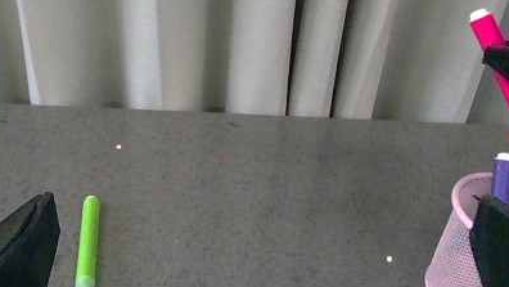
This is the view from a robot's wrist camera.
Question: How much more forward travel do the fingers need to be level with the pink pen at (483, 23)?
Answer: about 22 cm

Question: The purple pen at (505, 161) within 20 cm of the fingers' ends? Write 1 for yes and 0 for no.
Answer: 0

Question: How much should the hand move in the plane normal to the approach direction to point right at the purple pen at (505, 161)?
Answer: 22 cm to the right; 16 cm down

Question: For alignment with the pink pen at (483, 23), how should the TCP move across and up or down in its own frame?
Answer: 16 cm to the right; 4 cm down

